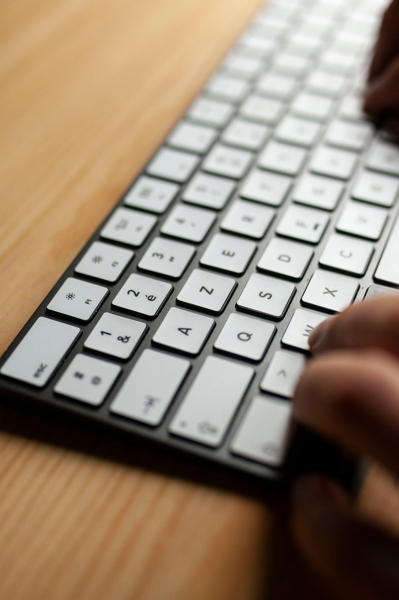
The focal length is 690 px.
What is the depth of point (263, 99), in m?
0.27
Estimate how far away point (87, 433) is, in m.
0.18
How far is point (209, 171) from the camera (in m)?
0.24
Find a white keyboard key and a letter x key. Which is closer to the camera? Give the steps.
White keyboard key: pixel (212, 400), depth ~ 17.7 cm
Letter x key: pixel (330, 291), depth ~ 20.2 cm
Comparison: 17.7 < 20.2
Closer to the camera: white keyboard key
